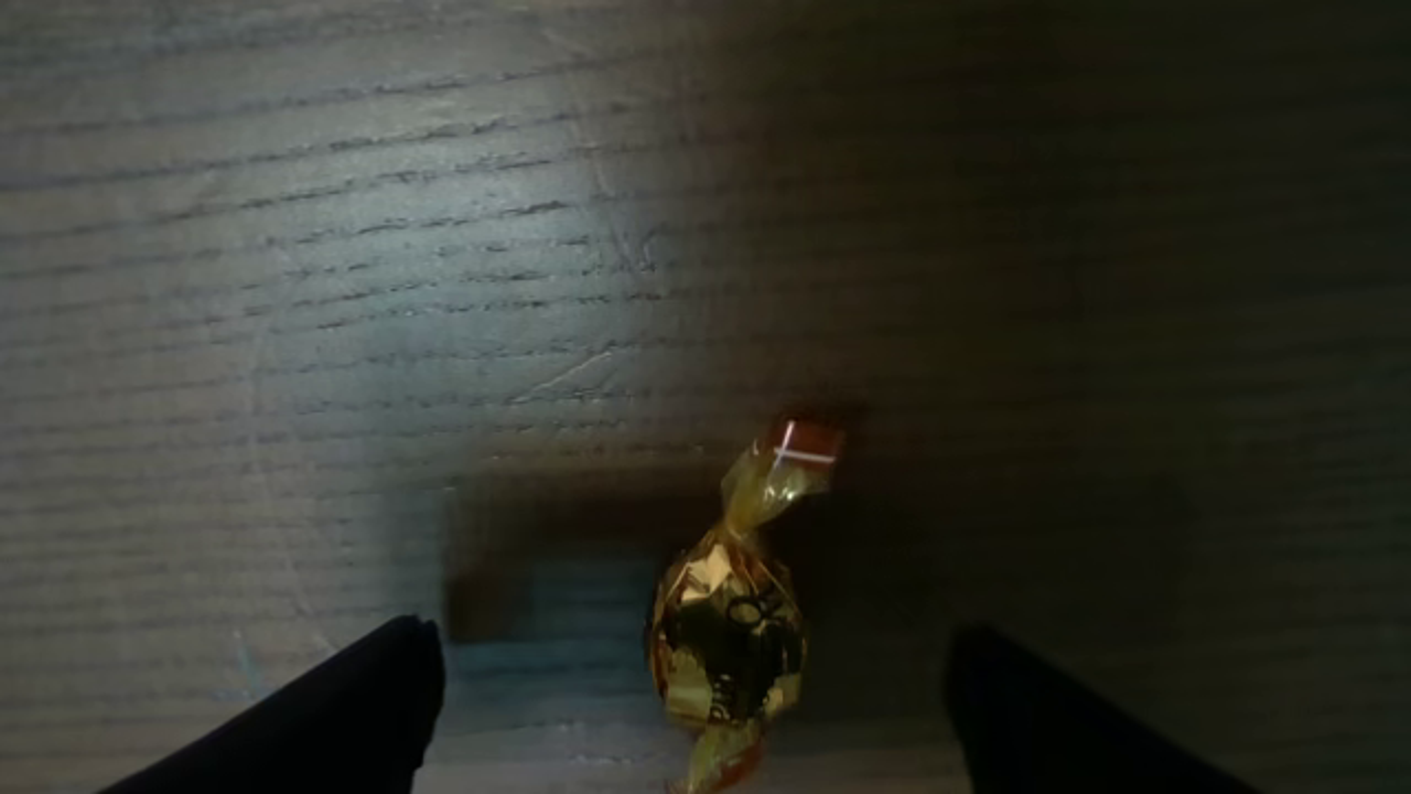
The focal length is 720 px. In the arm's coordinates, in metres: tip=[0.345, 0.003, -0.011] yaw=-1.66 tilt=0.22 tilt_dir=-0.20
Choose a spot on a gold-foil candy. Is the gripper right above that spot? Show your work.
Gold-foil candy: at (724, 629)
Going straight down, the gripper lands at: (703, 625)
Error right in the image ≈ 0.002 m
Error up in the image ≈ 0.005 m
Image right, in the arm's axes = (cos(yaw), sin(yaw)) = (cos(-1.66), sin(-1.66)) = (-0.089, -0.996)
Image up, in the arm's axes = (-sin(yaw), cos(yaw)) = (0.996, -0.089)
Move = error right × image right + error up × image up = 0.002 × (-0.089, -0.996) + 0.005 × (0.996, -0.089) = (0.005, -0.002) m
Goal = tip + move = (0.345, 0.003) + (0.005, -0.002) = (0.350, 0.001) m
Length of the move = √(0.005² + (-0.002)²) = 0.005 m
Lined up (within 0.02 m)? 0.005 < 0.02, so yes
